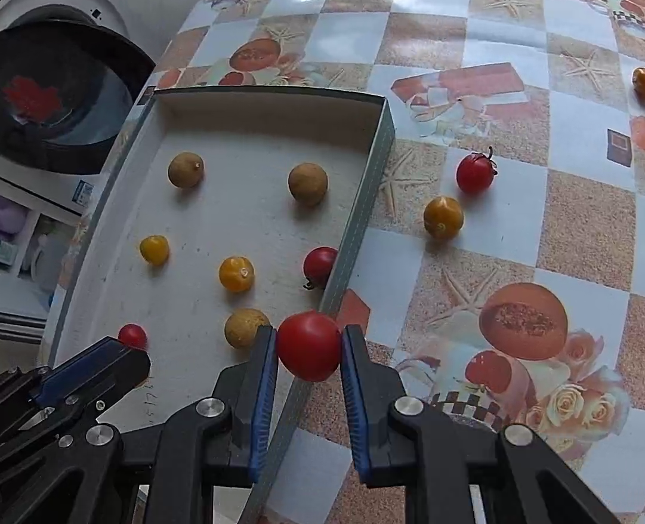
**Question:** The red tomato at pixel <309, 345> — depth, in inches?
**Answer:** 4.3 inches.

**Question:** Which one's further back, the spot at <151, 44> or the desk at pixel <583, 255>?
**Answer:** The spot at <151, 44>.

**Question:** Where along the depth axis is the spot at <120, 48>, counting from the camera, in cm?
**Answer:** 46.1 centimeters.

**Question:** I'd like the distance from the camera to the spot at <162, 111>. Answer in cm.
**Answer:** 28.6 centimeters.

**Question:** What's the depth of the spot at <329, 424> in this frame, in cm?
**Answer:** 19.9 centimeters.

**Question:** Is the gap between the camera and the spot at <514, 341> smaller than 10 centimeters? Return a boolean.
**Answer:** False

